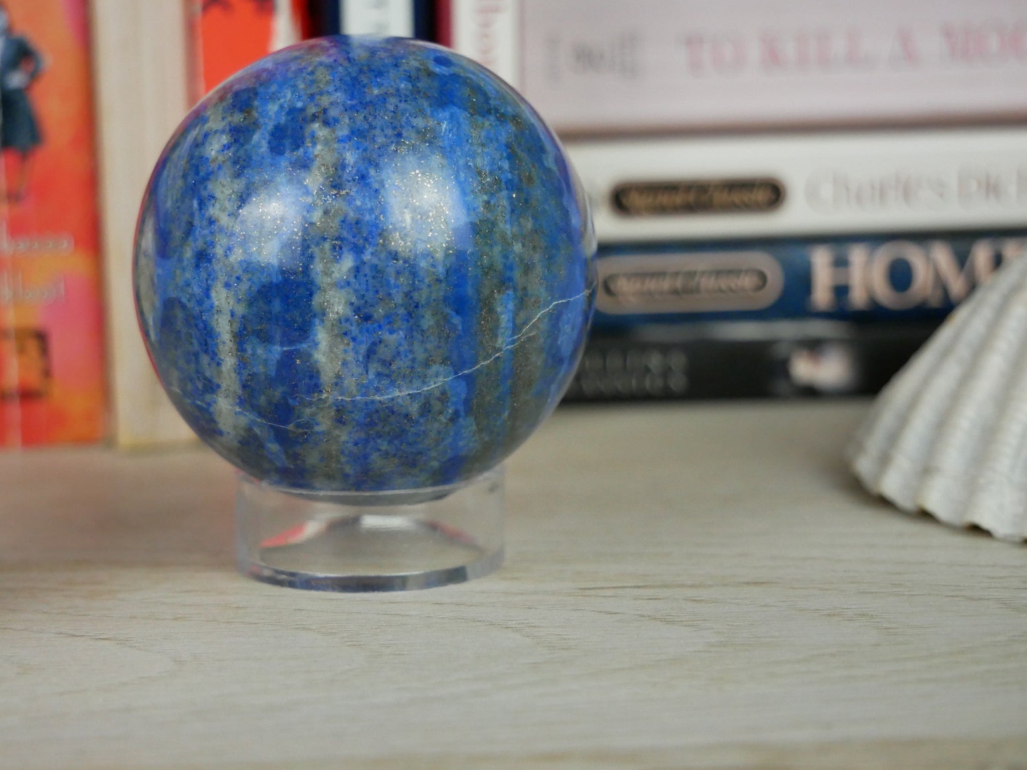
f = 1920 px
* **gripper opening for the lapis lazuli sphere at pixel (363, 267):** 67 millimetres
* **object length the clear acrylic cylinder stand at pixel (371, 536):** 43 millimetres
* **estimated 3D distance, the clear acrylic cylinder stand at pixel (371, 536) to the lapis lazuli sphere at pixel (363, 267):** 53 millimetres
